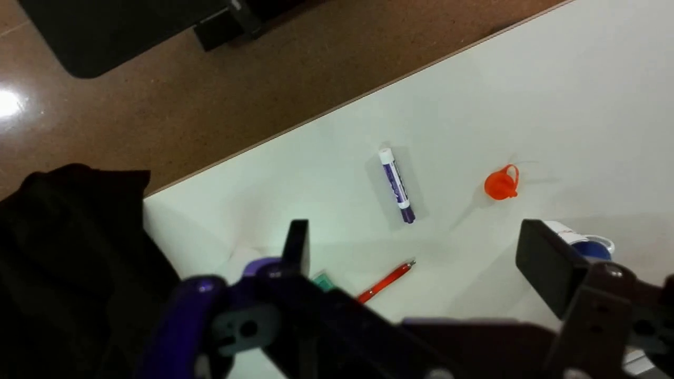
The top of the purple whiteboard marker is 0.020 m above the table.
